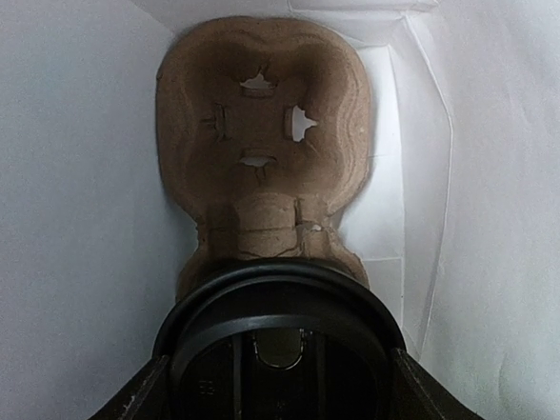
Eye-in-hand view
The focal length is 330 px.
[request] what's the real distance pixel (x=354, y=115) to pixel (x=334, y=412)
Options: 43 millimeters | 26 millimeters | 71 millimeters | 116 millimeters
[reply] 116 millimeters
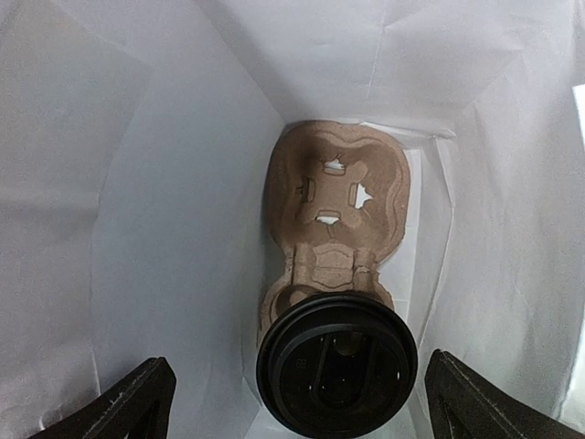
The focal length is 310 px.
[request] what's the real distance pixel (x=172, y=390) to pixel (x=480, y=413)
Options: 103 millimeters | 152 millimeters
[reply] 103 millimeters
